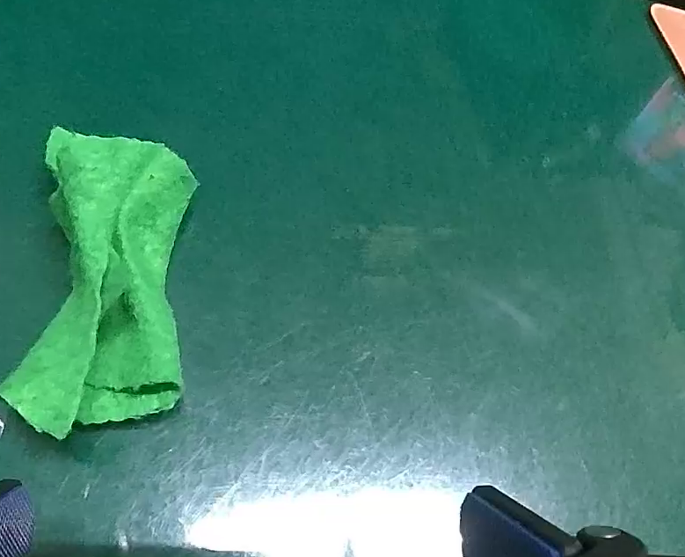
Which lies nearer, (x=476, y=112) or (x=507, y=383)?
(x=507, y=383)

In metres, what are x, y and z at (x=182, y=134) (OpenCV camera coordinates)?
(-0.066, -0.062, 0.268)

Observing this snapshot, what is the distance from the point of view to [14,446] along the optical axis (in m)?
0.20

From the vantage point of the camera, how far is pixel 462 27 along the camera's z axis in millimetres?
328

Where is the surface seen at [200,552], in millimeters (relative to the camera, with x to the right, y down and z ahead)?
(-45, 89, 197)

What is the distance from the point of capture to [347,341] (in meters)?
0.24

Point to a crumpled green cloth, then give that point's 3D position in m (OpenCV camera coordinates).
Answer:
(114, 282), at (-0.070, 0.001, 0.195)

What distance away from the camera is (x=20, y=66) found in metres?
0.27

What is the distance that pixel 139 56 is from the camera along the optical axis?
11.19 inches

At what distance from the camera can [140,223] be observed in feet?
0.72

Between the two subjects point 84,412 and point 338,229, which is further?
point 338,229

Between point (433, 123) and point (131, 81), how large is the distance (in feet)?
0.45

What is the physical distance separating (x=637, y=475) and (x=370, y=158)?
6.72 inches

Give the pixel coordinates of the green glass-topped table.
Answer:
[387, 133]

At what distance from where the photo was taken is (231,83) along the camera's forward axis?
0.28 meters

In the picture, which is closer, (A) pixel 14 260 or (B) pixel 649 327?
(A) pixel 14 260

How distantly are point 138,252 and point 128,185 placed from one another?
26 mm

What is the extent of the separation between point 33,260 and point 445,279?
0.16m

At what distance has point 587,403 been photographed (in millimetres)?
245
